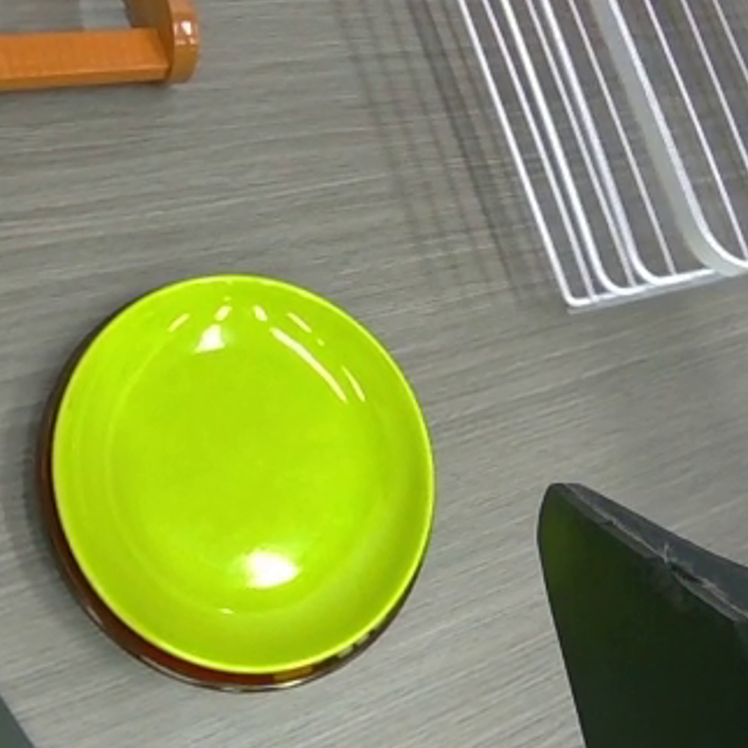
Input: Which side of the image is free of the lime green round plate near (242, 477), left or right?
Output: right
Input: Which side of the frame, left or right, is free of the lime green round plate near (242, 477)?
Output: right
